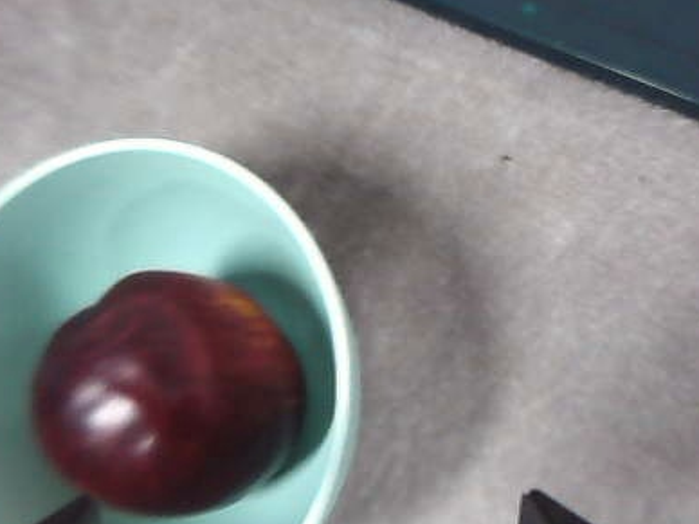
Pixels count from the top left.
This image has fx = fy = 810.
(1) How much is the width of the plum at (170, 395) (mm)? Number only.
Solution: 60
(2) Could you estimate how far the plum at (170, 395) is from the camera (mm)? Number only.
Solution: 171
